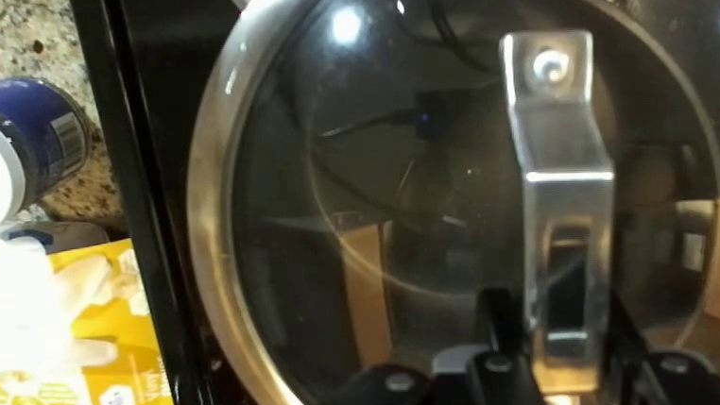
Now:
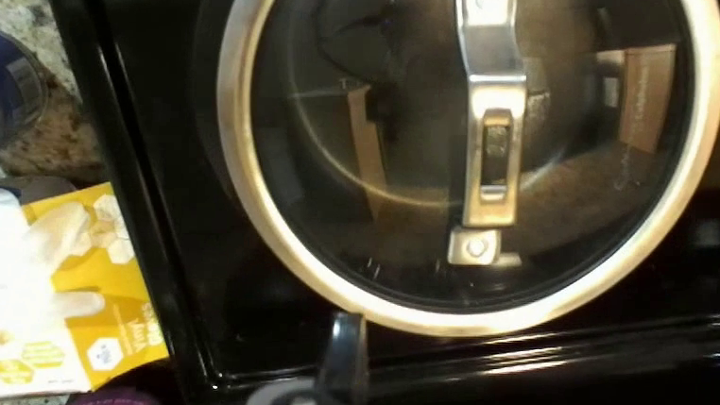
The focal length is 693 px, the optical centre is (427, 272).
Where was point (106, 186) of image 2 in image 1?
[129, 242]
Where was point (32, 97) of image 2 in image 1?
[73, 151]
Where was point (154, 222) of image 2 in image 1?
[170, 282]
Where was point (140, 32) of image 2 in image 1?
[171, 102]
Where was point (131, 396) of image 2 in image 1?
out of view
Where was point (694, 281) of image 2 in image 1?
out of view
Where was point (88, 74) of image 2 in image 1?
[118, 138]
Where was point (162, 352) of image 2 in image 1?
out of view
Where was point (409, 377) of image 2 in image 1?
out of view
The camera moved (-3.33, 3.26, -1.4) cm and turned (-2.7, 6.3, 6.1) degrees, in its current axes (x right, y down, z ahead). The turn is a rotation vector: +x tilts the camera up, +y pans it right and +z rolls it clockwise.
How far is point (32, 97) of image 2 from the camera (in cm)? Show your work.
Same point in image 1: (73, 151)
Lens distortion: small
With the camera's turn undone = (73, 151) rotated by (2.7, -6.3, -6.1) degrees = (-47, 153)
Shift in x = -47 - 32 = -79 px
Pixels from centre = -47 - 427 = -474 px
Depth = (focal length * move right - pixels from centre * move ahead) / shift = (693 * (-3.33) - (-474) * (-1.4)) / (-79) = (-2307.69 - 663.6) / (-79) = -2971.29 / (-79) = 37.6 cm
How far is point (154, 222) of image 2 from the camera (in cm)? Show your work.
Same point in image 1: (170, 282)
Lens distortion: small
With the camera's turn undone = (170, 282) rotated by (2.7, -6.3, -6.1) degrees = (80, 282)
Shift in x = 80 - 154 = -74 px
Pixels from centre = 80 - 427 = -347 px
Depth = (focal length * move right - pixels from centre * move ahead) / shift = (693 * (-3.33) - (-347) * (-1.4)) / (-74) = (-2307.69 - 485.8) / (-74) = -2793.49 / (-74) = 37.7 cm
